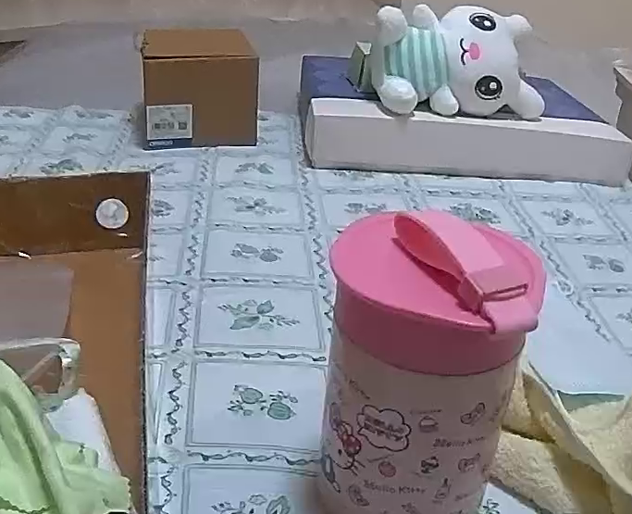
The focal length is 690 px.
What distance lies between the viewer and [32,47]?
1.139 metres

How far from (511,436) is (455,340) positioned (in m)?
0.129

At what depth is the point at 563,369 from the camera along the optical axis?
436mm

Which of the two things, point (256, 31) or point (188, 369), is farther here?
point (256, 31)

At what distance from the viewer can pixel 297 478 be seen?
1.117ft

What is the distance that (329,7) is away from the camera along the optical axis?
1712mm

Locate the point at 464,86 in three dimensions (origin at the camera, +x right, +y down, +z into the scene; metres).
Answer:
(0.150, -0.179, 0.691)

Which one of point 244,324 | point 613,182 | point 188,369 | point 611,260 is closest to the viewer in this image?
point 188,369

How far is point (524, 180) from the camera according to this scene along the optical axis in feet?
2.358

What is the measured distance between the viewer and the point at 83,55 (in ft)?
3.540

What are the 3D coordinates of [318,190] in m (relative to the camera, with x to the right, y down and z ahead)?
(0.002, -0.064, 0.657)

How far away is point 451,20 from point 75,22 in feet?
3.155

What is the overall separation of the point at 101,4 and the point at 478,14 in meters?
1.297

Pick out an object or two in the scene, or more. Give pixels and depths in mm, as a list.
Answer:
- cardboard box (132,286): 479 mm
- green cloth (13,453): 272 mm

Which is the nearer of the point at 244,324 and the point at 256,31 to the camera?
the point at 244,324

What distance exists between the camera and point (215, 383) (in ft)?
1.310

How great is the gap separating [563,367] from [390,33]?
398 millimetres

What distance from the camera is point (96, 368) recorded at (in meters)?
0.400
